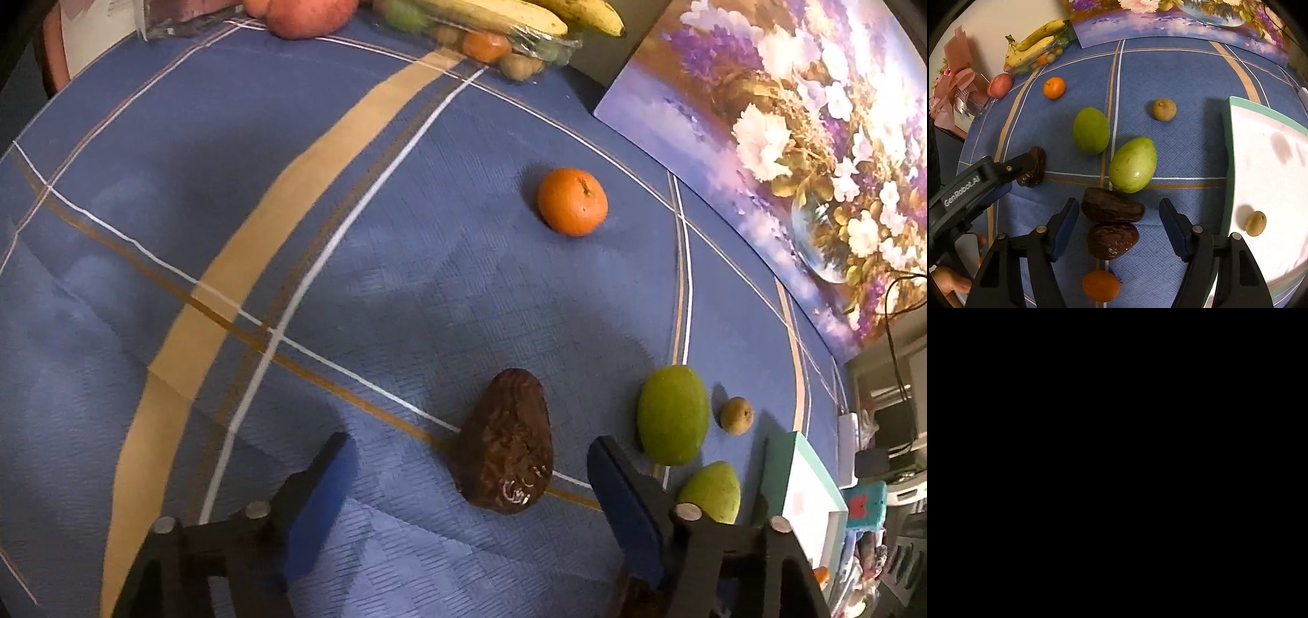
Input: What distance separates the small brown fruit at pixel 1164,109 from the camera?
(A) 0.944 meters (B) 0.495 meters (C) 0.259 meters (D) 0.136 meters
Output: D
Input: Which is further off, pixel 1010,219 or pixel 1015,128?
(A) pixel 1010,219 (B) pixel 1015,128
Output: B
Input: I'm trying to tell which is farther from the camera, pixel 1159,60 or pixel 1173,143.
(A) pixel 1173,143 (B) pixel 1159,60
Output: B
Input: depth of pixel 1023,204
(A) 0.165 meters (B) 0.099 meters
Output: A
Input: Can you tell me whether pixel 1195,236 or pixel 1221,152 is closer to the camera?
(A) pixel 1195,236 (B) pixel 1221,152
Output: A
Input: How far does pixel 1010,219 sit from pixel 1015,128?
(A) 0.082 meters (B) 0.162 meters (C) 0.319 meters (D) 0.631 meters
Output: B
Input: Straight-line distance, pixel 1023,204 to pixel 1159,60?
(A) 0.625 meters (B) 0.296 meters (C) 1.320 meters
Output: B
Input: Please compute the straight-line distance between pixel 1195,236 and the small brown fruit at pixel 1164,109.
(A) 0.251 meters (B) 0.119 meters (C) 0.173 meters
Output: B
